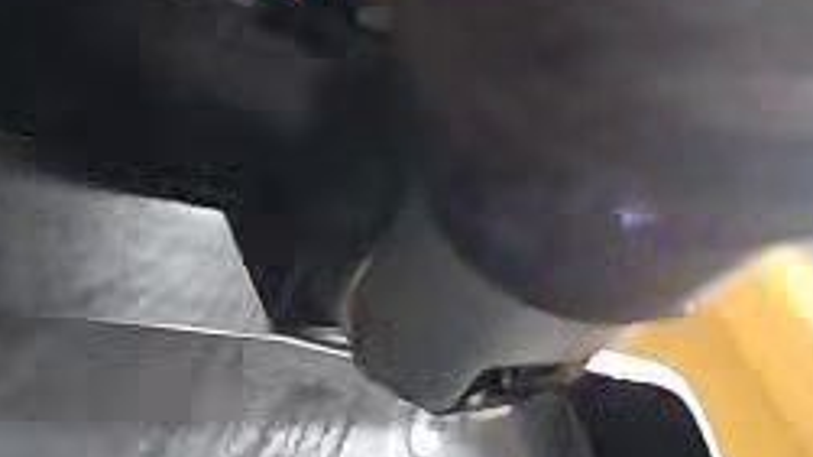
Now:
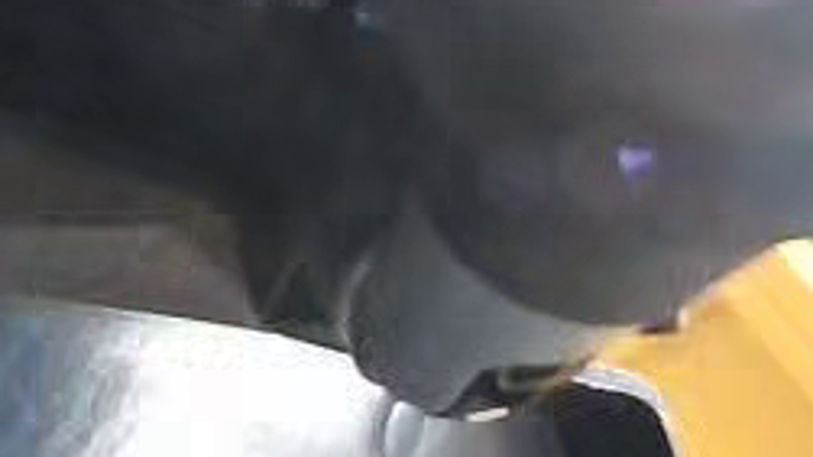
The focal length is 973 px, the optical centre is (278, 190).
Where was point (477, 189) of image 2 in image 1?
on the gripper
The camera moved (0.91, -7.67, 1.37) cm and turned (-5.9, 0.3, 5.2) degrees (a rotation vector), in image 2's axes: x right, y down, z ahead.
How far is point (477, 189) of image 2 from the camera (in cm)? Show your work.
Match in image 1: it moves with the camera, so can't triangulate
Depth by eye ~ 8.0 cm
